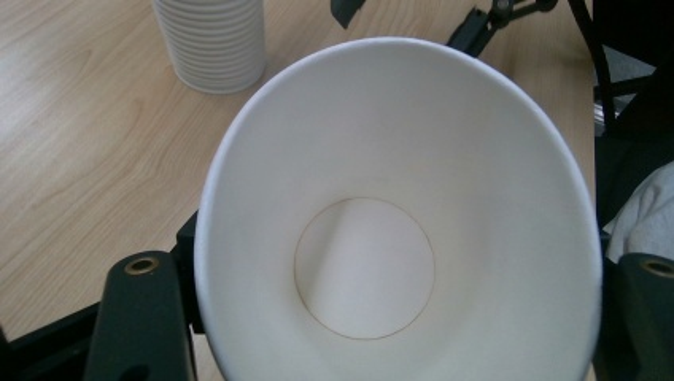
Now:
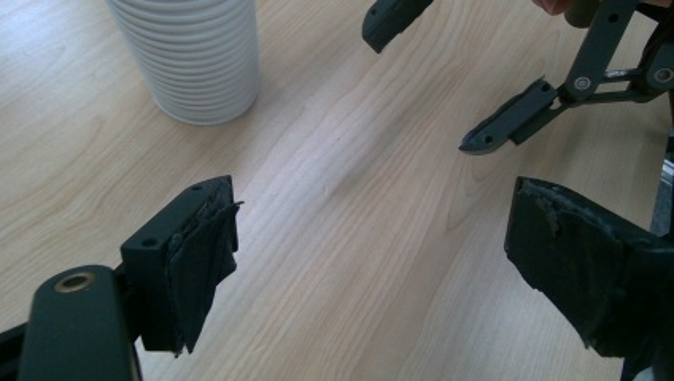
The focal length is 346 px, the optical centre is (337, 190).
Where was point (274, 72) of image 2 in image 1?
[273, 46]
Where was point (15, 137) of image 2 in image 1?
[72, 124]
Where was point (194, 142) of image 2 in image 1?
[223, 107]
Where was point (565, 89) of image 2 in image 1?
moved
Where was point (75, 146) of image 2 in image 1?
[125, 124]
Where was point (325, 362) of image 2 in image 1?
hidden
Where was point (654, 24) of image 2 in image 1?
out of view
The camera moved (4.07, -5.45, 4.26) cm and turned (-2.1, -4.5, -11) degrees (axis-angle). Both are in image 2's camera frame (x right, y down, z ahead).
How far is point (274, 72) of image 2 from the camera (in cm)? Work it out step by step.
In image 1: (273, 46)
Lens distortion: small
Without the rotation = (273, 46) rotated by (2.1, 4.5, 11) degrees = (330, 25)
Shift in x = 330 - 274 = 56 px
Pixels from centre = 330 - 337 = -7 px
Depth = (focal length * move right - pixels from centre * move ahead) / shift = (346 * 4.07 - (-7) * 4.26) / 56 = (1408.22 - (-29.82)) / 56 = 1438.04 / 56 = 25.7 cm
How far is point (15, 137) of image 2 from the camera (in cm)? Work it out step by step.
In image 1: (72, 124)
Lens distortion: small
Without the rotation = (72, 124) rotated by (2.1, 4.5, 11) degrees = (128, 70)
Shift in x = 128 - 15 = 113 px
Pixels from centre = 128 - 337 = -209 px
Depth = (focal length * move right - pixels from centre * move ahead) / shift = (346 * 4.07 - (-209) * 4.26) / 113 = (1408.22 - (-890.34)) / 113 = 2298.56 / 113 = 20.3 cm
